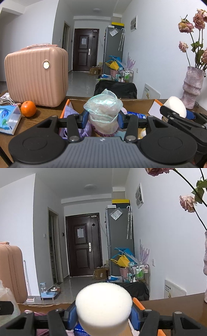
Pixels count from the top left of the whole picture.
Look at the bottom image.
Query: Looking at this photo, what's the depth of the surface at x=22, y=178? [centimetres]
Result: About 241.1 cm
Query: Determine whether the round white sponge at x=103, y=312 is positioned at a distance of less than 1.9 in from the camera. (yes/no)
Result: No
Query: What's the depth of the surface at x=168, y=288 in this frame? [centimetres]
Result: About 118.1 cm
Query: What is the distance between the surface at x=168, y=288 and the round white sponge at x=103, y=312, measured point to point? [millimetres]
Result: About 1270 mm
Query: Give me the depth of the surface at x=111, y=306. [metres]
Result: About 0.112 m
